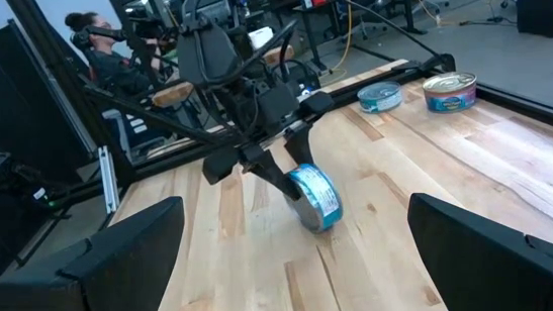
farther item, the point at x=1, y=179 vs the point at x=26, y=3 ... the point at x=1, y=179
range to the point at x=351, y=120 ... 68 cm
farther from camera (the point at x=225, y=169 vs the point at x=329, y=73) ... the point at x=329, y=73
